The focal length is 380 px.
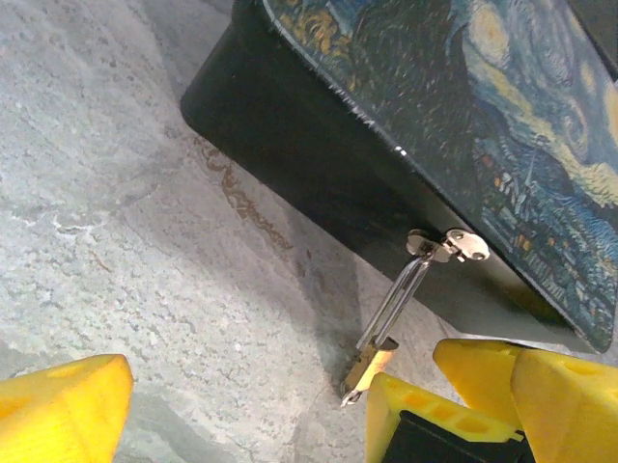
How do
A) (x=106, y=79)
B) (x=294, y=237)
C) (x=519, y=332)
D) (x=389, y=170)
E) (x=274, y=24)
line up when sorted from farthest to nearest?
(x=519, y=332)
(x=294, y=237)
(x=106, y=79)
(x=389, y=170)
(x=274, y=24)

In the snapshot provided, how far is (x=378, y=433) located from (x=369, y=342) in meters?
0.050

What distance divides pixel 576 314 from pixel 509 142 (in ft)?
0.301

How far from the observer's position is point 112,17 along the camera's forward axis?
162 millimetres

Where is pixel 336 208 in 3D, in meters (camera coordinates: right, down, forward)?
(0.011, -0.011, 0.182)

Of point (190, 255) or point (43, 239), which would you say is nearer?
point (43, 239)

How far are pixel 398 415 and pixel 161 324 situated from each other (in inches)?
4.03

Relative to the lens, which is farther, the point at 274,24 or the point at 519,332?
the point at 519,332

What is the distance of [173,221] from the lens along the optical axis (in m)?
0.167

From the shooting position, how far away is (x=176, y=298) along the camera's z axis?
16.4cm

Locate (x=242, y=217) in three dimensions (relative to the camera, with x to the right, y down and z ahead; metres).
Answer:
(-0.035, -0.007, 0.185)

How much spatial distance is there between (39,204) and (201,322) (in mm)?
79

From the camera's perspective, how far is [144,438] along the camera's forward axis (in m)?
0.151

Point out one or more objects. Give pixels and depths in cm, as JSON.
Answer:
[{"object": "padlock", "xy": [372, 364], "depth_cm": 19.2}]

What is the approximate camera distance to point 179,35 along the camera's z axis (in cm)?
17.7

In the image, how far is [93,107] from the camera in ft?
0.507

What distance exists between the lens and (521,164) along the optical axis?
170 millimetres

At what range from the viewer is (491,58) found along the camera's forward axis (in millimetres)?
165
